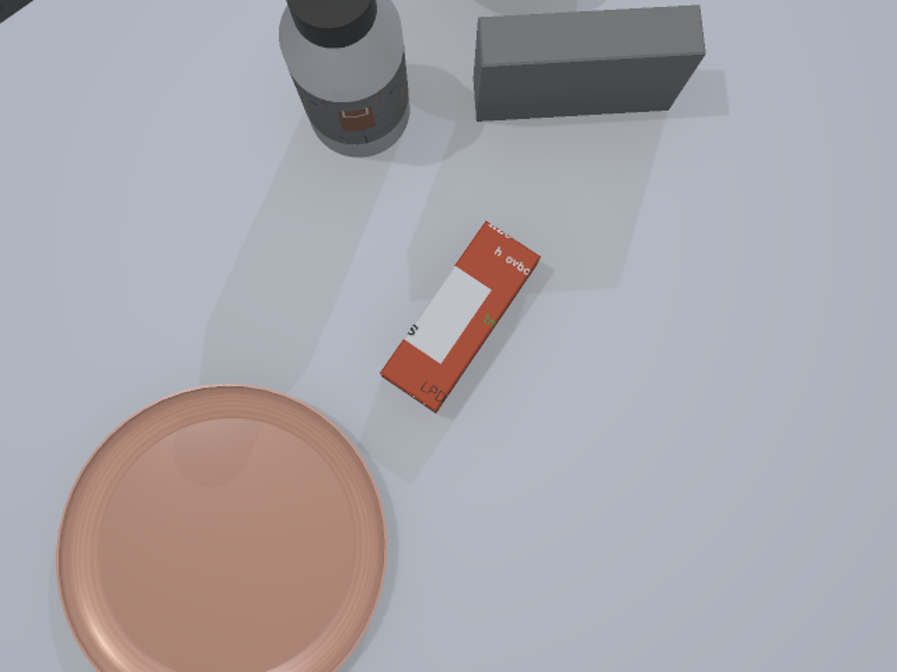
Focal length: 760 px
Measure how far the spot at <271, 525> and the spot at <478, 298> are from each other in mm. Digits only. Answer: 128
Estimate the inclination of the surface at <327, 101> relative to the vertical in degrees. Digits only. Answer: 0
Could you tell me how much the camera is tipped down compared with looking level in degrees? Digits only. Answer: 82
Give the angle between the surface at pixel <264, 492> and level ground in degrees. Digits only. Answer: 0
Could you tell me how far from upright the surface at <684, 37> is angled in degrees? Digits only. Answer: 90
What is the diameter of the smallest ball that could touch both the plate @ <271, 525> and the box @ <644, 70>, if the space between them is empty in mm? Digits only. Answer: 147
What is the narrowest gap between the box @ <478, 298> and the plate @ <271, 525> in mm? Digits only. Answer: 28
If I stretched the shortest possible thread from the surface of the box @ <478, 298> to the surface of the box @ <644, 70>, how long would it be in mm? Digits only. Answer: 51
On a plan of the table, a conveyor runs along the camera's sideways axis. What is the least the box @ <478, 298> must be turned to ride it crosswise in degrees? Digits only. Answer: 32
